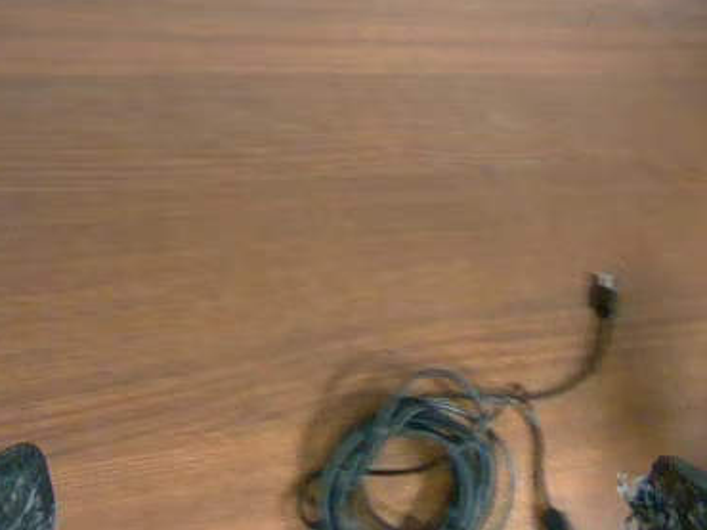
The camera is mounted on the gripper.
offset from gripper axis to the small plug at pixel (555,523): 11.9 centimeters to the right and 23.2 centimeters down.
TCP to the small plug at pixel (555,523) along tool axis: 19.7 centimeters.
